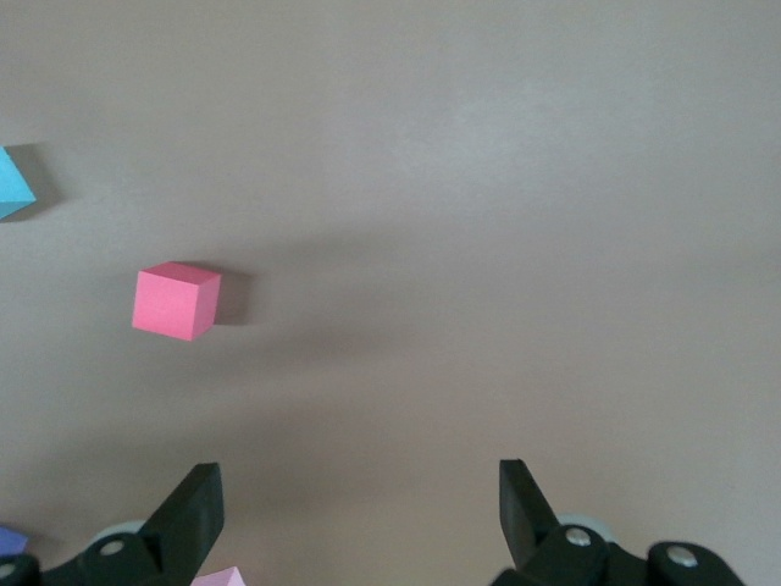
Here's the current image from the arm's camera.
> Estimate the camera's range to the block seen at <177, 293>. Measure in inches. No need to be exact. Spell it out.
Eighteen inches.
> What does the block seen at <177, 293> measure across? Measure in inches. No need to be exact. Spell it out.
Three inches.
